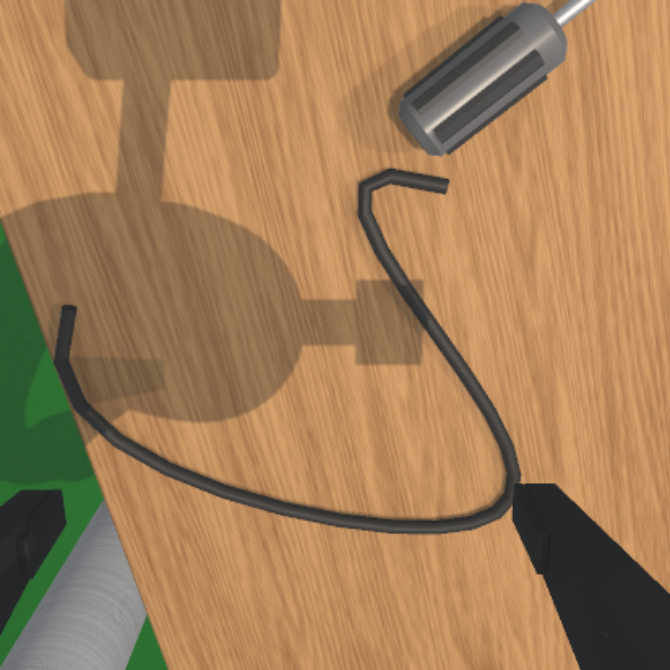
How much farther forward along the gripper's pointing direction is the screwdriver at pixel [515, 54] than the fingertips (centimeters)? Still 7.0 cm.
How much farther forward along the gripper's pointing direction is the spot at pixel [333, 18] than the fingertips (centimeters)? Still 9.5 cm.
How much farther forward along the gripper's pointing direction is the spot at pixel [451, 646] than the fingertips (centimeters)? Still 9.9 cm.
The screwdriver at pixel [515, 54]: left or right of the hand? Right, I think.
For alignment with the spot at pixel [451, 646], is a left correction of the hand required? no
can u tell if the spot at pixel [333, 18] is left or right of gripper Right, judging by the image.
